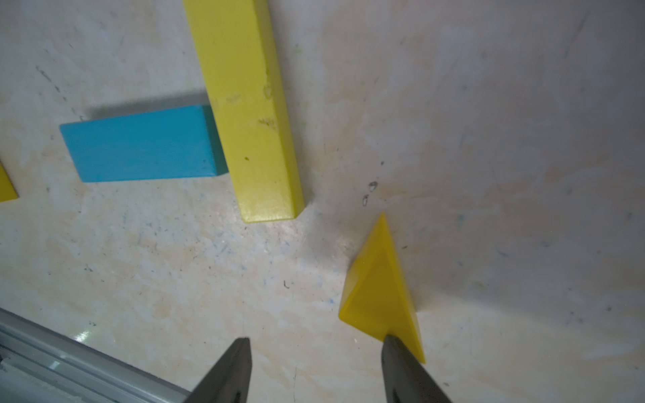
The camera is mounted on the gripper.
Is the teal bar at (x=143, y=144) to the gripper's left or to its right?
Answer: left
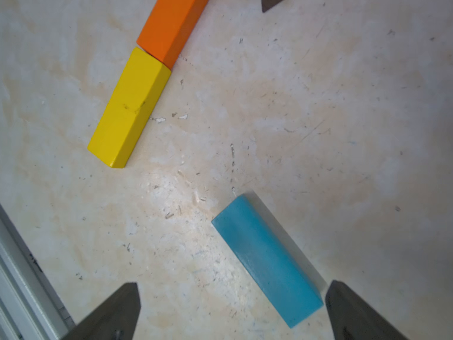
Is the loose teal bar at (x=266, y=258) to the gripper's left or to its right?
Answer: right
